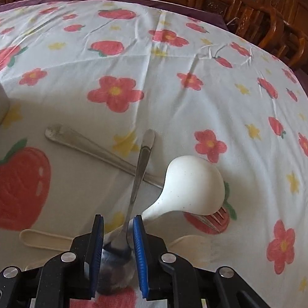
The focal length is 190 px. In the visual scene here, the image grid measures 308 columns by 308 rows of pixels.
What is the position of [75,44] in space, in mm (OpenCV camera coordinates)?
(-105, -167, 230)

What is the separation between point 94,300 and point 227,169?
0.529 feet

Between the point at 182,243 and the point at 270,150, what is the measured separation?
6.38 inches

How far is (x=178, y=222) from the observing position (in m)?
0.14

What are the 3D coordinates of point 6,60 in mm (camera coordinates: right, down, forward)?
(-210, -153, 196)

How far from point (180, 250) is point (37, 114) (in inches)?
7.02

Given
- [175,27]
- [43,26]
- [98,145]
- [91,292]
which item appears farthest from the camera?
[175,27]

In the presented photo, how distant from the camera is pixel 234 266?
5.19 inches

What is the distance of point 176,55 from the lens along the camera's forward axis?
255 millimetres

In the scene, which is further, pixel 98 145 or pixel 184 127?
pixel 184 127

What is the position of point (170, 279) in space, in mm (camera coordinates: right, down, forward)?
(9, 51, 67)

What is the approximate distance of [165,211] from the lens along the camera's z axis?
0.12m

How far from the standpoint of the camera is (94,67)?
0.678ft

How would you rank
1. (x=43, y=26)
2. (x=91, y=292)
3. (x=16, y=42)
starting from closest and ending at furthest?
(x=91, y=292), (x=16, y=42), (x=43, y=26)

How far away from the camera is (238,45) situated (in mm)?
358

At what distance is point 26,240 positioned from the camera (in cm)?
10.5

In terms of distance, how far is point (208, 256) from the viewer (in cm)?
13.2

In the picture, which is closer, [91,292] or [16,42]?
[91,292]

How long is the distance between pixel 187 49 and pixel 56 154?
260mm

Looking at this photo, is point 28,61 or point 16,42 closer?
point 28,61

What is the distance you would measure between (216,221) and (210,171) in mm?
44

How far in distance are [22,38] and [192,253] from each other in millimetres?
400

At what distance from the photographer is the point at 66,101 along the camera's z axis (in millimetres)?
173
